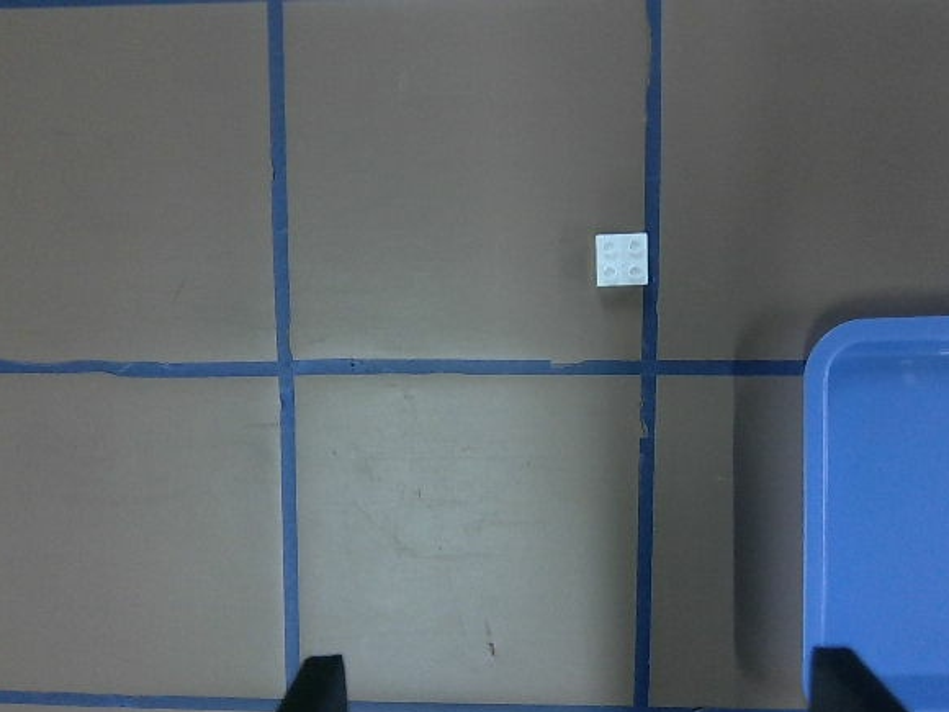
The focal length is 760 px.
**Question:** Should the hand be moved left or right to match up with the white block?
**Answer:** Right

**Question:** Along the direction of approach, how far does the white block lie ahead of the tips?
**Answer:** 0.324 m

